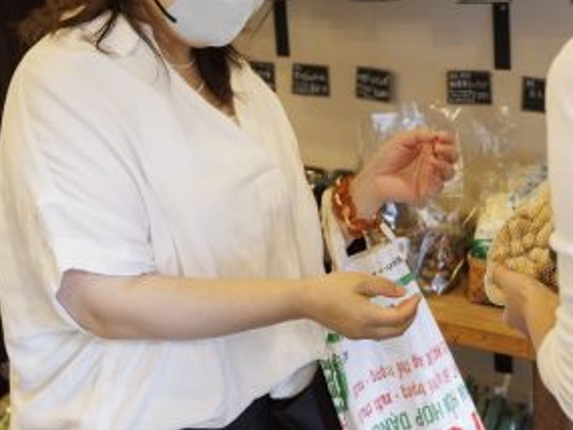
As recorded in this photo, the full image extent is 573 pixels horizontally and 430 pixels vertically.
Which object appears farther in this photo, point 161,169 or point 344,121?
point 344,121

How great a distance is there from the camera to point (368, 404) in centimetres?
153

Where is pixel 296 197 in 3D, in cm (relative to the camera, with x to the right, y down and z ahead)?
(2, -3, 154)

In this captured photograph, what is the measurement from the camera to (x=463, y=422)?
5.09ft

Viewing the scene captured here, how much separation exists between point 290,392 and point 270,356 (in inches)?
4.1

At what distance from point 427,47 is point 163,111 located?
3.68ft

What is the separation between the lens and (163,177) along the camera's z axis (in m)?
1.37

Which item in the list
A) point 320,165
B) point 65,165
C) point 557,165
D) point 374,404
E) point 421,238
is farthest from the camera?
point 320,165

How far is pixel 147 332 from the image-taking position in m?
1.33

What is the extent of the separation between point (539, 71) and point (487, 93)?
0.45 feet

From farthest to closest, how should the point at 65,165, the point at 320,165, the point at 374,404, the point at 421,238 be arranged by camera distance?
the point at 320,165 > the point at 421,238 > the point at 374,404 > the point at 65,165

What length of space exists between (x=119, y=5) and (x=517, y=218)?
2.08ft

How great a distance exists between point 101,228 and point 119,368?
0.22 metres

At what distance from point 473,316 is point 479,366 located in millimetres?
557

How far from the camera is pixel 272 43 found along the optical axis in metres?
2.64

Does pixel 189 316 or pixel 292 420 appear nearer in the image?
pixel 189 316

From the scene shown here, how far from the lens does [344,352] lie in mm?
1506

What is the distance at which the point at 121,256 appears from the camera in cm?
131

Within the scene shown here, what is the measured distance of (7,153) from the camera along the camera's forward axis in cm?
134

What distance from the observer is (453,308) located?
2.10 meters

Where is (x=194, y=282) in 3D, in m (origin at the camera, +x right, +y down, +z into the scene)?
(-0.11, 0.08, 1.32)

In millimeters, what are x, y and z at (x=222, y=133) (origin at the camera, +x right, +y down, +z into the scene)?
(-87, -112, 1439)

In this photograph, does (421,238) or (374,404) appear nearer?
(374,404)
